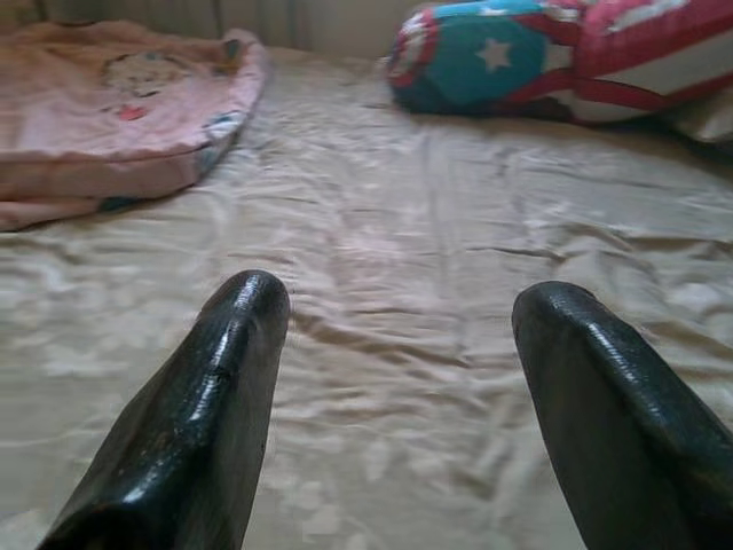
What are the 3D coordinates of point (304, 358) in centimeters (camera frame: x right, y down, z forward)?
(-5.9, 7.6, 42.1)

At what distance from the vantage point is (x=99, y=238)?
526 mm

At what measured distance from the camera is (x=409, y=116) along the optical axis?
959 millimetres

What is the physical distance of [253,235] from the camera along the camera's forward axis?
1.883ft

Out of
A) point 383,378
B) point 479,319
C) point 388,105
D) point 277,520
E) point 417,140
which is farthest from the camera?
point 388,105

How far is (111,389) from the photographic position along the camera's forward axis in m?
0.372

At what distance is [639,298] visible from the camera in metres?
0.545

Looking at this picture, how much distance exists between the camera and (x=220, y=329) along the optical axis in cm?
7.3

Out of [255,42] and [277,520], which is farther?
[255,42]

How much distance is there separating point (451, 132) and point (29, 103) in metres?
0.746

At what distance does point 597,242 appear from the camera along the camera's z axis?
0.637 meters

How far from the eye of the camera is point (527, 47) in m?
0.917

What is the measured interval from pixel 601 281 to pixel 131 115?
0.773m

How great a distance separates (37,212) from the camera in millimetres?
523

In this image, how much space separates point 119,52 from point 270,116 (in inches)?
16.00

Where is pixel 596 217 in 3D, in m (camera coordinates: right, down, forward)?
(0.348, -0.089, 0.695)

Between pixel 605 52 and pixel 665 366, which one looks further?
pixel 605 52

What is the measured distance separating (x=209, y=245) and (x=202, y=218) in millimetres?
63

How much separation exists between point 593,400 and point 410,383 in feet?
1.143

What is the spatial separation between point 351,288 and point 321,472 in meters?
0.221

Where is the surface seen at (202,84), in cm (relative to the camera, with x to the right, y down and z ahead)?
(-33.3, -38.4, 91.7)

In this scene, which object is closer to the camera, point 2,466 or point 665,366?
point 665,366

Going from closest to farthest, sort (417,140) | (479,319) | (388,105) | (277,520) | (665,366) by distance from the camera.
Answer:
(665,366) → (277,520) → (479,319) → (417,140) → (388,105)
